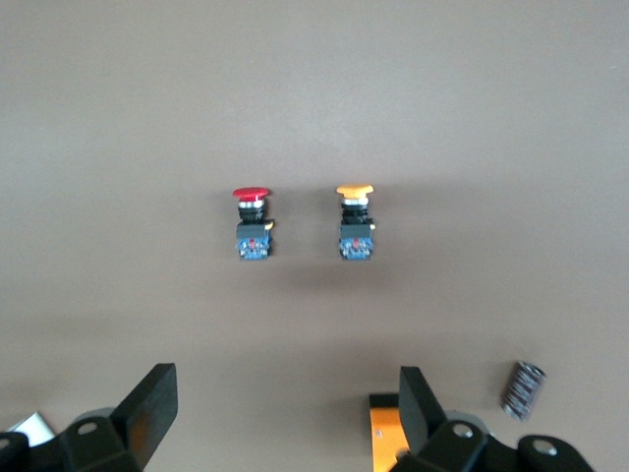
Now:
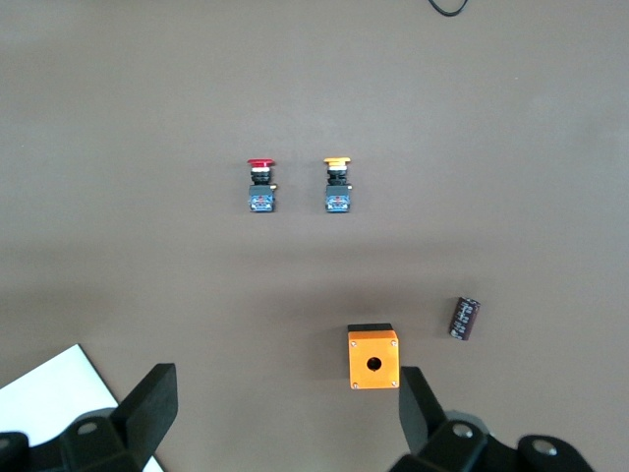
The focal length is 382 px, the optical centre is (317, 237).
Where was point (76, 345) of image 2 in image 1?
[35, 414]
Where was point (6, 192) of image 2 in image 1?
out of view
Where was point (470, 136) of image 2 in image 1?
[539, 151]
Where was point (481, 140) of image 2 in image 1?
[554, 156]
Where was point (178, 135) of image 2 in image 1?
[141, 156]
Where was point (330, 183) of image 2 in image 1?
[346, 221]
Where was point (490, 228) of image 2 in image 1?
[562, 275]
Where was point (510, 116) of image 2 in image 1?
[599, 122]
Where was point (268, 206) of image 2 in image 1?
[263, 253]
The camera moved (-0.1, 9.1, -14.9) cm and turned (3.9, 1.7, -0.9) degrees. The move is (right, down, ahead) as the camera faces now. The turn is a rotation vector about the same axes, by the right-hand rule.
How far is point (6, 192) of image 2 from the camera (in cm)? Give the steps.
Same point in image 1: out of view, so can't triangulate
Depth by eye ≈ 61.2 cm
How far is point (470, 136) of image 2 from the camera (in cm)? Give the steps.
Same point in image 1: (539, 151)
Lens distortion: small
With the camera's turn undone = (539, 151) rotated by (-3.9, -1.7, 0.9) degrees = (523, 182)
Shift in x = 523 - 470 = 53 px
Pixels from centre = 523 - 317 = 206 px
Depth = (focal length · move right - pixels from centre · move ahead) / shift = (382 · (-0.1) - 206 · (-14.9)) / 53 = (-38.2 - (-3069.4)) / 53 = 3031.2 / 53 = 57.2 cm
